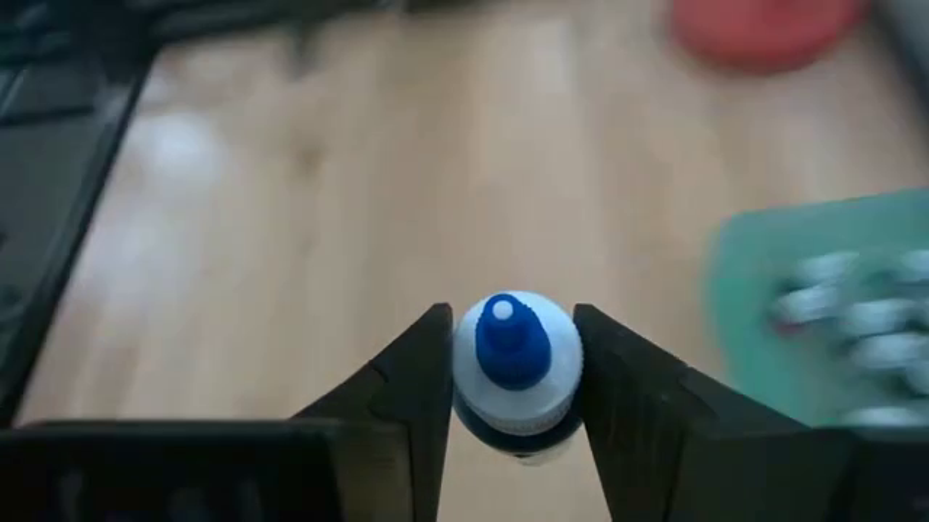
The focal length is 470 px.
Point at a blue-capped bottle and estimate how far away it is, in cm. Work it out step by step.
Position in the image: (517, 353)
Edge pixels: (453, 377), (579, 377)
Size in pixels = 579 - 453 = 126 px
True size: about 2.3 cm
Depth = focal length * true size / size in pixels = 470 * 2.3 / 126 = 8.6 cm
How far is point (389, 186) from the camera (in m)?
0.409
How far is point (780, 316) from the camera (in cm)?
30.7
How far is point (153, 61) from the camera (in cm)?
54.9
